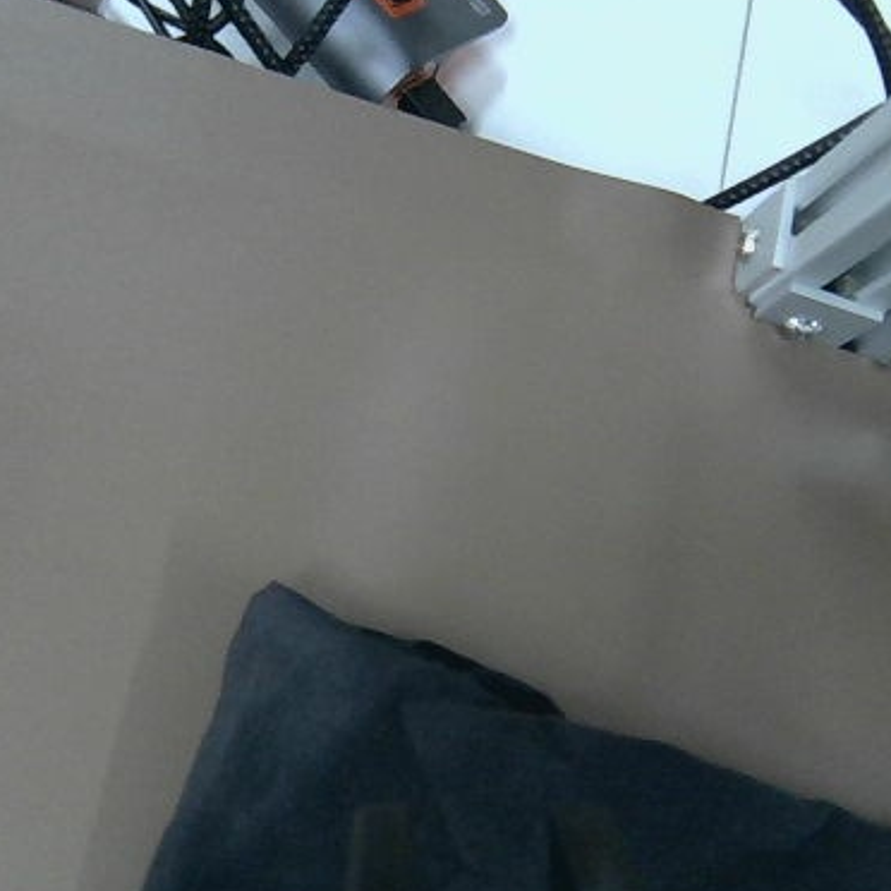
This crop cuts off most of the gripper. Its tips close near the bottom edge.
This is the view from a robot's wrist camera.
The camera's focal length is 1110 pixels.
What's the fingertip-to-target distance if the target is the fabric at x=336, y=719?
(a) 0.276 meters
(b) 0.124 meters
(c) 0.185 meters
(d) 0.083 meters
(d)
